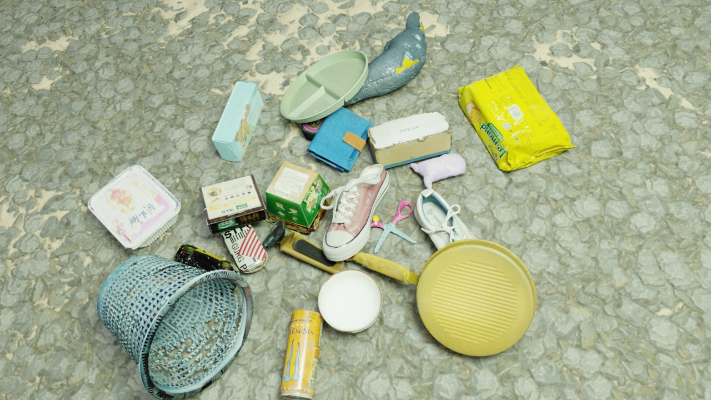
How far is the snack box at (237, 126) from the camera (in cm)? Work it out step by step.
Opposite edges: (254, 83), (223, 159)
True size ~ 18.6 cm
Apparent size = sqrt((254 - 223)**2 + (159 - 83)**2) = 82 px
Focal length ~ 510 px
Depth = focal length * true size / apparent size = 510 * 18.6 / 82 = 115.7 cm
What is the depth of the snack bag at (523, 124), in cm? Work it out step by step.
Opposite edges: (487, 77), (540, 161)
True size ~ 21.2 cm
Apparent size = sqrt((540 - 487)**2 + (161 - 77)**2) = 99 px
Depth = focal length * true size / apparent size = 510 * 21.2 / 99 = 109.2 cm
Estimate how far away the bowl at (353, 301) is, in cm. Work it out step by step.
Opposite edges: (317, 301), (382, 301)
True size ~ 11.6 cm
Apparent size = 382 - 317 = 65 px
Depth = focal length * true size / apparent size = 510 * 11.6 / 65 = 91.0 cm
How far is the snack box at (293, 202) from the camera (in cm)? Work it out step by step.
Opposite edges: (265, 192), (325, 212)
True size ~ 12.7 cm
Apparent size = sqrt((325 - 265)**2 + (212 - 192)**2) = 63 px
Depth = focal length * true size / apparent size = 510 * 12.7 / 63 = 102.8 cm
